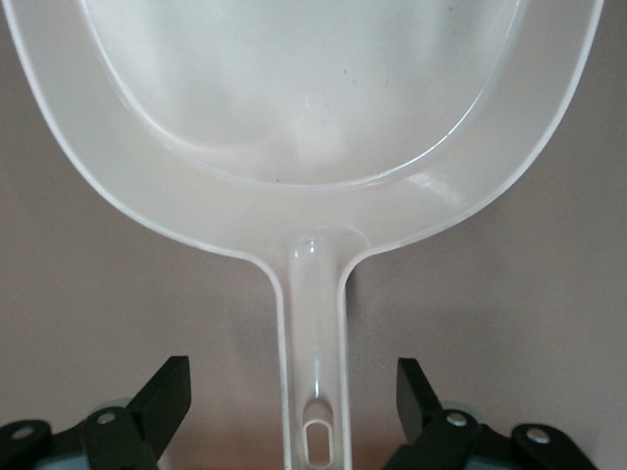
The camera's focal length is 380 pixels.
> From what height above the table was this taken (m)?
approximately 0.204 metres
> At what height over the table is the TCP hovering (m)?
approximately 0.078 metres
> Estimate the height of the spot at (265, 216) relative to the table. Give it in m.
approximately 0.029 metres
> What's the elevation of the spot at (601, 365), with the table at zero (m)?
approximately 0.000 metres
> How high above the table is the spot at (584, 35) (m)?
approximately 0.042 metres
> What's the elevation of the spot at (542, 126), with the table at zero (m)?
approximately 0.052 metres
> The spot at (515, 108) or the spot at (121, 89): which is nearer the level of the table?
the spot at (121, 89)
